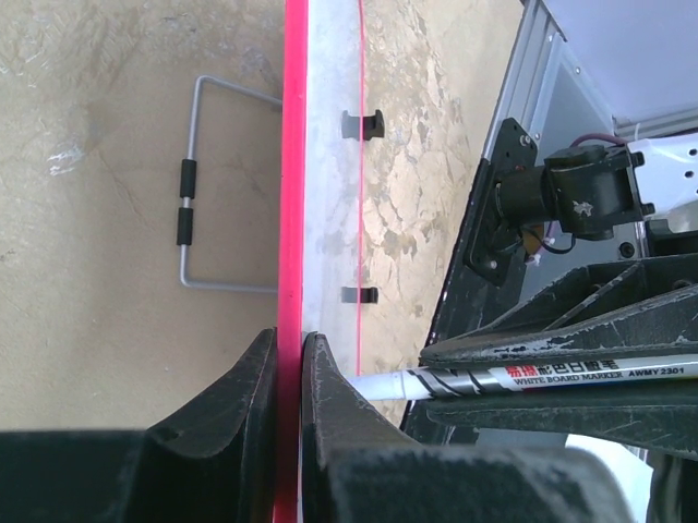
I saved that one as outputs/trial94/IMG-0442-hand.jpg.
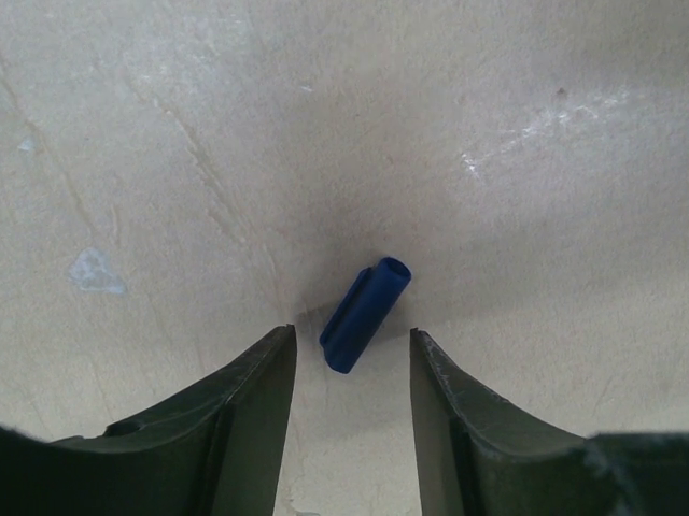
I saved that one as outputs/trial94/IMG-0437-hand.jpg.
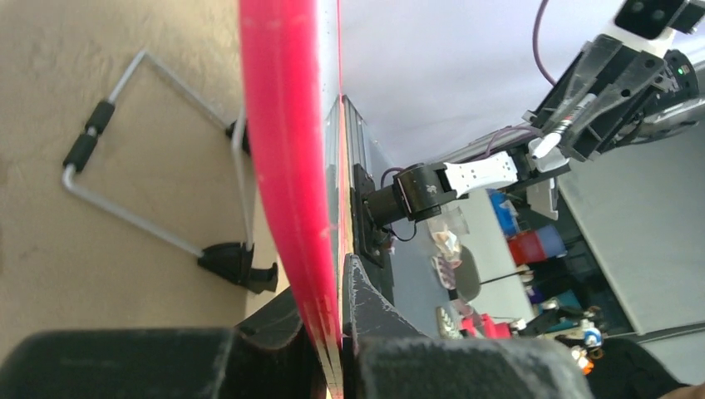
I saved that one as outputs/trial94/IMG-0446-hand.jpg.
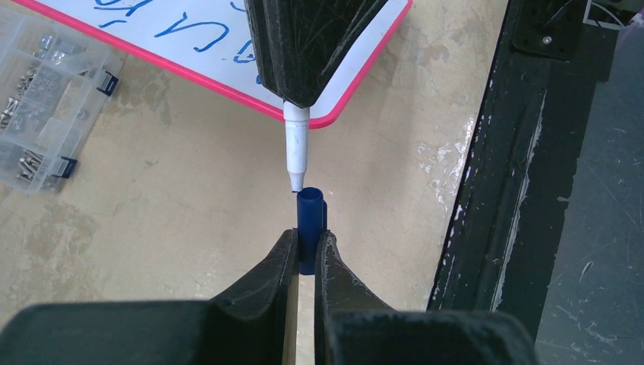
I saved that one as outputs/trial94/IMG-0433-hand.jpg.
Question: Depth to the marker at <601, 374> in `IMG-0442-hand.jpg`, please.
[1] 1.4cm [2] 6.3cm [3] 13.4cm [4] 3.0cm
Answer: 3

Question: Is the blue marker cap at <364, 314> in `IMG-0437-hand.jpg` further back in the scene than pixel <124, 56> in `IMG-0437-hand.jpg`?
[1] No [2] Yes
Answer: 2

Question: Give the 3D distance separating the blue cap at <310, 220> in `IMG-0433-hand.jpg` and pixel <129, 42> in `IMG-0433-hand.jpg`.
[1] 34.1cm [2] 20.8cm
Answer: 2

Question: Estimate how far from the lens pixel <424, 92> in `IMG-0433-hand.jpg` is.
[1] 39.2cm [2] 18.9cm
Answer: 1

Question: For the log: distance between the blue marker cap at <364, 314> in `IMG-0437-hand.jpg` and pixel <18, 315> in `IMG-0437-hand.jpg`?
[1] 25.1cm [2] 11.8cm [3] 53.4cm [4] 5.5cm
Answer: 2

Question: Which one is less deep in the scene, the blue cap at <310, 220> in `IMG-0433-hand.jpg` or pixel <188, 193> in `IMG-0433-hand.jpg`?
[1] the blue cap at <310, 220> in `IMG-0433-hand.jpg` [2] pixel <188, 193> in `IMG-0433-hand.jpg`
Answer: 1

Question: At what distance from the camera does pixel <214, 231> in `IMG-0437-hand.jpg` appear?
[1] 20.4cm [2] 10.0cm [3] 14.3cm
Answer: 3

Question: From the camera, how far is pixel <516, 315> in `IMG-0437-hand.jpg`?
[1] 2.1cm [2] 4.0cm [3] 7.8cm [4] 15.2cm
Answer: 4

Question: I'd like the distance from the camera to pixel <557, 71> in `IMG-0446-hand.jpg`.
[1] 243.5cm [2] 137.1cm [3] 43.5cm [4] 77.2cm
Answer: 4

